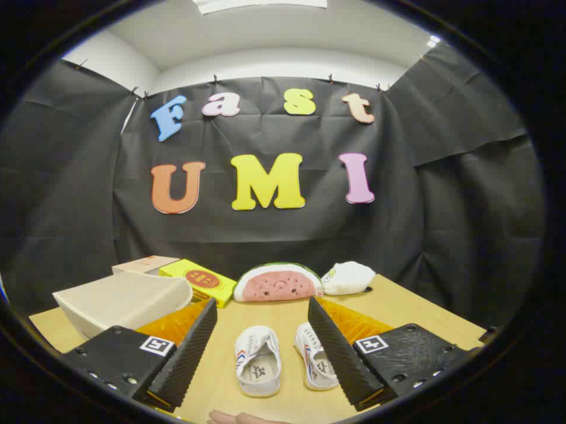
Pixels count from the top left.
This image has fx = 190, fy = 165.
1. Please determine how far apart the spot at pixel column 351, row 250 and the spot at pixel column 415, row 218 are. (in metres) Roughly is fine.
0.43
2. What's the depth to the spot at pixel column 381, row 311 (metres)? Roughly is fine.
0.43
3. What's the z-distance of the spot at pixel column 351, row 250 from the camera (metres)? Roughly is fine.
0.91
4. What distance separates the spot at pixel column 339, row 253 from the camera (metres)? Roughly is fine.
0.91
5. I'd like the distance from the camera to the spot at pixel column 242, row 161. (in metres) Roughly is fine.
0.92
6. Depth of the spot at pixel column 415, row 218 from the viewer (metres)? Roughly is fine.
0.86
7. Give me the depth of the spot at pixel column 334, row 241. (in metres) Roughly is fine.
0.91
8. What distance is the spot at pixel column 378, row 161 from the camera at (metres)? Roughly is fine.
0.93
